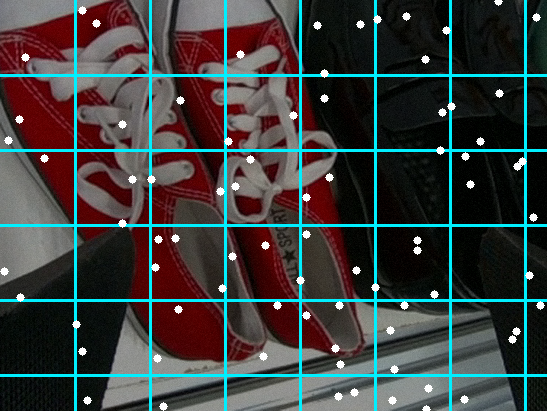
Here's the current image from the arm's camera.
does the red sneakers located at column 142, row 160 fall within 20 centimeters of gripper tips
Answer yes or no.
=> Yes.
